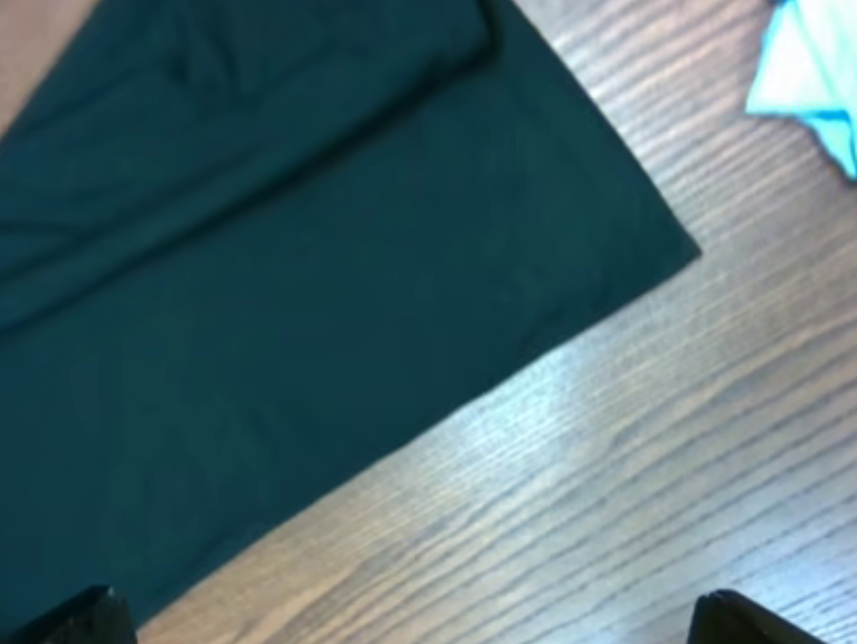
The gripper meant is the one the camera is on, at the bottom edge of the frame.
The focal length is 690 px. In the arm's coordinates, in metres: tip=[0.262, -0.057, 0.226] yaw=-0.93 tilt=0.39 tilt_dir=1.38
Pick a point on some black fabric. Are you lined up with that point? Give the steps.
Black fabric: at (310, 204)
Where the gripper would land: (545, 379)
Gap right in the image ≈ -0.119 m
Gap up in the image ≈ 0.081 m
Image right, in the arm's axes = (cos(yaw), sin(yaw)) = (cos(-0.93), sin(-0.93)) = (0.598, -0.802)
Image up, in the arm's axes = (-sin(yaw), cos(yaw)) = (0.802, 0.598)
Move = gap right × image right + gap up × image up = -0.119 × (0.598, -0.802) + 0.081 × (0.802, 0.598) = (-0.006, 0.144) m
New position = tip + move = (0.262, -0.057) + (-0.006, 0.144) = (0.256, 0.087) m
Length of the move = √((-0.006)² + 0.144²) = 0.144 m
Lined up (within 0.02 m)? 0.144 ≥ 0.02, so no
